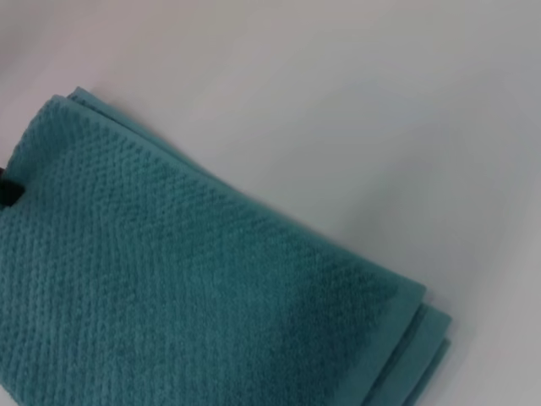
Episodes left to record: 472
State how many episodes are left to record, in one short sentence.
There are 472 episodes left to record.
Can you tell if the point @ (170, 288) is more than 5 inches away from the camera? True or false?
True
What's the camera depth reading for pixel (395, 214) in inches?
12.6 inches
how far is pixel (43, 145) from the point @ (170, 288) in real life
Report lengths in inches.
5.3 inches
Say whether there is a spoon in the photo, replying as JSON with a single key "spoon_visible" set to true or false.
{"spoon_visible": false}
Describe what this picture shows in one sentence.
A folded teal cloth with a ribbed texture lies on a plain, pale surface, with a small dark object at the left edge of the view.
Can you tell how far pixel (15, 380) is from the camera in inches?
12.9 inches
